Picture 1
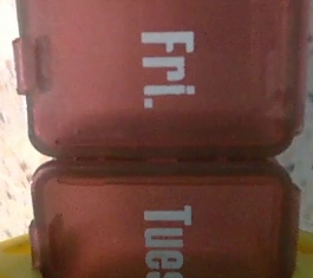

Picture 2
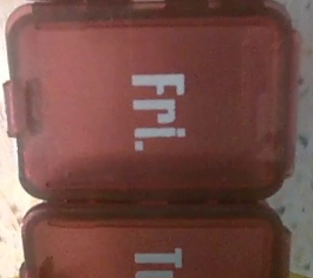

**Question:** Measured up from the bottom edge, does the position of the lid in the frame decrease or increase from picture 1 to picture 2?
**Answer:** decrease

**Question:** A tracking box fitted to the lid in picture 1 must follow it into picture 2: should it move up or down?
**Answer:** down

